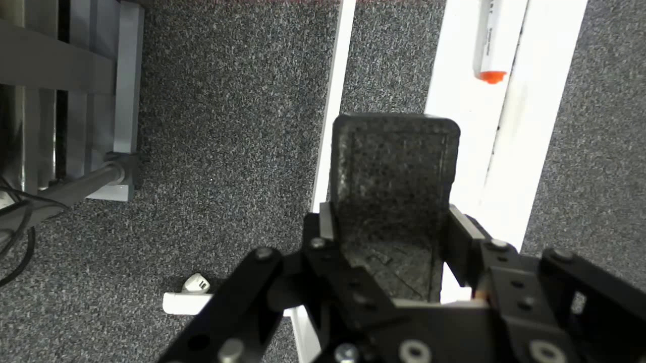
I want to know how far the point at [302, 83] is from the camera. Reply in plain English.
The camera sees the point at [302, 83] at a depth of 98.8 cm.
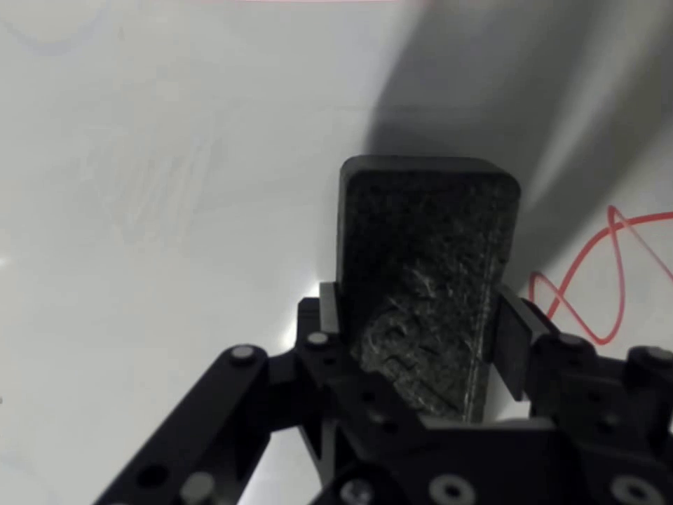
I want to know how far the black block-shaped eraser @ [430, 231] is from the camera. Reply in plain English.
The camera sees the black block-shaped eraser @ [430, 231] at a depth of 14.2 cm.
